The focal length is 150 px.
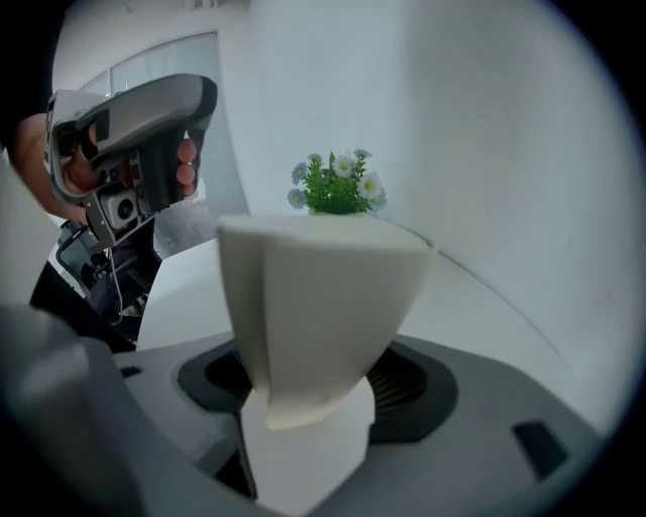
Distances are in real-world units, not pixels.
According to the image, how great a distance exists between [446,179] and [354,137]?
0.898 feet

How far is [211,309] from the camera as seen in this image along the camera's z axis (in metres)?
0.227

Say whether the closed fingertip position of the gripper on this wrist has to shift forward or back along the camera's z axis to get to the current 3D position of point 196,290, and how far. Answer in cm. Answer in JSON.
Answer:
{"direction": "forward", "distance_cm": 15.2}

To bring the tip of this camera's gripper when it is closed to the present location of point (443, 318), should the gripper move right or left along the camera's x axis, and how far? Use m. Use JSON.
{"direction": "right", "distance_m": 0.204}

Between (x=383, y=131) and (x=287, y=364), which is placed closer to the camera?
(x=287, y=364)

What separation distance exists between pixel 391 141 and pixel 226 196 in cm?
171.8

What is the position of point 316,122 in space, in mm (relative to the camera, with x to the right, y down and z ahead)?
(-21, -502, 458)

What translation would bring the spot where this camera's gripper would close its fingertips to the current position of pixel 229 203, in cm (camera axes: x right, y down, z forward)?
(-102.0, -65.3, 138.5)

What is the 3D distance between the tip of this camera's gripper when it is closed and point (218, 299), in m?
0.228

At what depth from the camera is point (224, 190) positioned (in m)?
1.393

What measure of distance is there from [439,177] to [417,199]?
7.5 cm

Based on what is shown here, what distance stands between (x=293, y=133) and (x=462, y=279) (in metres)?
0.880

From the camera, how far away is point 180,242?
1.546 m

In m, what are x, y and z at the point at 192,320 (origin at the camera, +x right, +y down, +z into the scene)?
(-0.229, 0.112, 0.210)

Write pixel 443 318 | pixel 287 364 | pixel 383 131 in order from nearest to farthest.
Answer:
1. pixel 287 364
2. pixel 443 318
3. pixel 383 131

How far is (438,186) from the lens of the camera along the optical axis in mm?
236

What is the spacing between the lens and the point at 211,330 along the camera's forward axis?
0.652 ft

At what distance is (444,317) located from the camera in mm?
200

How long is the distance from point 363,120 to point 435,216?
0.294m

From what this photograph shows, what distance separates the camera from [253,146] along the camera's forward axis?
3.556 ft

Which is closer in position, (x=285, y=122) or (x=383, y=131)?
(x=383, y=131)

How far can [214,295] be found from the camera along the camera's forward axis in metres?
0.248

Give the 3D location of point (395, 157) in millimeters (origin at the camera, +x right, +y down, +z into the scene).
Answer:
(164, -225, 287)

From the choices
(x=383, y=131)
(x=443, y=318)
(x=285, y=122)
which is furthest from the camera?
(x=285, y=122)

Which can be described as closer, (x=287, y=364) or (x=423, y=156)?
(x=287, y=364)

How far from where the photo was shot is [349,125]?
1.140 ft

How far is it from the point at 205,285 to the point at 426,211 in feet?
1.634
